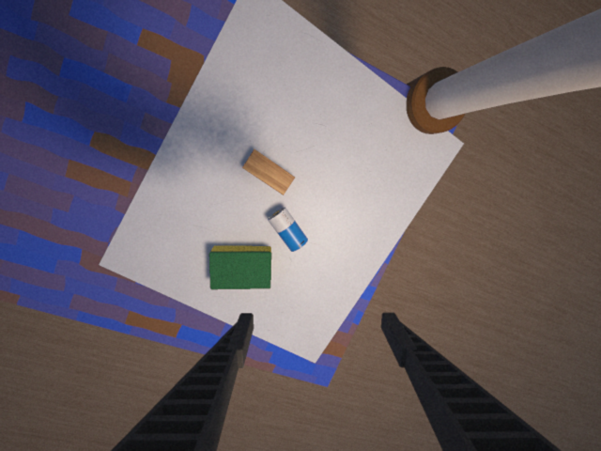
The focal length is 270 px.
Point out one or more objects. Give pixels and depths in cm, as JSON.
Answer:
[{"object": "block", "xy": [269, 172], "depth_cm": 38.2}, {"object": "battery", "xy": [287, 229], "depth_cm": 39.0}, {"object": "sponge", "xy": [240, 268], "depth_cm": 39.2}]

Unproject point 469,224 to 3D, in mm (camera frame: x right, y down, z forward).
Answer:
(776, -6, 1238)

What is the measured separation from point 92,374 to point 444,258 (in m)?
1.655

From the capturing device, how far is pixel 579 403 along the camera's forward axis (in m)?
1.593

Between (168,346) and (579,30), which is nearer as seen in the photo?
(579,30)

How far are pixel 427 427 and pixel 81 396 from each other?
1.729 metres

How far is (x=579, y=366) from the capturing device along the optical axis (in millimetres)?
1527

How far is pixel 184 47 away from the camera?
1.160ft

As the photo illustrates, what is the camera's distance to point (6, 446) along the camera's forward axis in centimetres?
118.9

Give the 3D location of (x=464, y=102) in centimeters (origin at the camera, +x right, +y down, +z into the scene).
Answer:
(19.5, -14.6, 32.0)

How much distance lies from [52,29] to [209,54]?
18.8 centimetres

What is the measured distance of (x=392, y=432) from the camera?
145.7cm

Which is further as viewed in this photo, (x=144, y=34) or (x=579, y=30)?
(x=144, y=34)

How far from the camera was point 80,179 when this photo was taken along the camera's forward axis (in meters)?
0.372

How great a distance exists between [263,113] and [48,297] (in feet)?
1.378

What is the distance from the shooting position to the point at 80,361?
3.761ft

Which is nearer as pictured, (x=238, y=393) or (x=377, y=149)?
(x=377, y=149)

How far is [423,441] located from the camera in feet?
4.923
